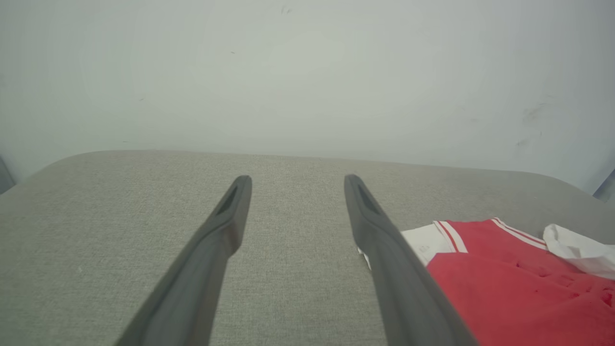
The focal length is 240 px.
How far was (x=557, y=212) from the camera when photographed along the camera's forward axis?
384 millimetres

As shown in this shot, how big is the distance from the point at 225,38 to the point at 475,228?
0.558 m

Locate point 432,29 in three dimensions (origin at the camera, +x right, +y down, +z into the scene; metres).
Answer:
(0.288, -0.310, 0.523)

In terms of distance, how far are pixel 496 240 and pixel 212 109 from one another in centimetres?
58.4

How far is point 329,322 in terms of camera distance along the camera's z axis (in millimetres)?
194

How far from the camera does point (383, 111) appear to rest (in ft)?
1.986

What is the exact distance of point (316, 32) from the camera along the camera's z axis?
502 millimetres

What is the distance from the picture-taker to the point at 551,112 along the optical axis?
66.2 centimetres

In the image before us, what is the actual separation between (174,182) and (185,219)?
3.46 inches

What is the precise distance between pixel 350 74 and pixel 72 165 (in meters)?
0.558

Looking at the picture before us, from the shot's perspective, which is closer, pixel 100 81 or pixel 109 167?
pixel 109 167

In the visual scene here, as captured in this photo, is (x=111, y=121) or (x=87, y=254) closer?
(x=87, y=254)

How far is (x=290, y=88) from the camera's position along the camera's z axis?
0.553 m

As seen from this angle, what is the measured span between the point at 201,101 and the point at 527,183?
73.4 cm

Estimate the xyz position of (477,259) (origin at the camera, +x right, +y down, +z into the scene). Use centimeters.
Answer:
(19.6, 10.6, 26.1)

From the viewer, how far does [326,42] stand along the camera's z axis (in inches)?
20.18

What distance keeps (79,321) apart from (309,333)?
0.180 metres

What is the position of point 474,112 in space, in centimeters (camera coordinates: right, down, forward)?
(46.4, -14.9, 63.5)

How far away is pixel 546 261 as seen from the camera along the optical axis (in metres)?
0.277

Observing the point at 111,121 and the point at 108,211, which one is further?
the point at 111,121

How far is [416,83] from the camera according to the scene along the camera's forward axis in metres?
0.580

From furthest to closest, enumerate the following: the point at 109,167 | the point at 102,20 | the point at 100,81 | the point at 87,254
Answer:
the point at 100,81 → the point at 102,20 → the point at 109,167 → the point at 87,254

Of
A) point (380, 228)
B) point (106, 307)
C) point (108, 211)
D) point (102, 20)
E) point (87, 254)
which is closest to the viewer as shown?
point (380, 228)
